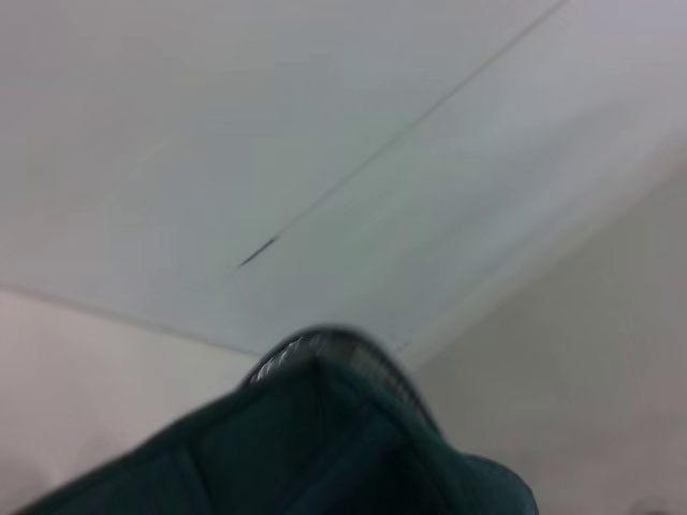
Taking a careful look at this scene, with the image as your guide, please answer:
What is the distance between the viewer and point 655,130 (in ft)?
3.549

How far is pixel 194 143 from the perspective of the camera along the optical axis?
449 mm

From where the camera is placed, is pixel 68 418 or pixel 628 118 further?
pixel 628 118

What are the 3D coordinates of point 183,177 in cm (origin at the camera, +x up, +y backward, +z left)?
(6.0, -47.1, 11.1)

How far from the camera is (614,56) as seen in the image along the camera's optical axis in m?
0.742

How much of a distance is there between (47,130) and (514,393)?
128.8 cm

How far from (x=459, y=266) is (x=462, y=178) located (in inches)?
12.48

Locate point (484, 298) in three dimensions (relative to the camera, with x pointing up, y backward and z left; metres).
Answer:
(-0.081, -1.370, -0.309)

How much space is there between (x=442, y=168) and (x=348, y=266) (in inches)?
6.49

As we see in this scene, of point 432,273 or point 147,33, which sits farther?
point 432,273

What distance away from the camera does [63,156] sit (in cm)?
39.2

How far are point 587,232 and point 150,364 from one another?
1121 millimetres

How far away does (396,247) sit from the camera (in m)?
0.827

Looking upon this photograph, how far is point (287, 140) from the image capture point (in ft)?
1.664

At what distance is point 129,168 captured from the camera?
433 millimetres

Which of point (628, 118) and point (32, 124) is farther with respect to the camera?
point (628, 118)

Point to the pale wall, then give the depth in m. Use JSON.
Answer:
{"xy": [322, 129], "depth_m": 0.523}

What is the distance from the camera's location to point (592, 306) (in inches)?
57.83
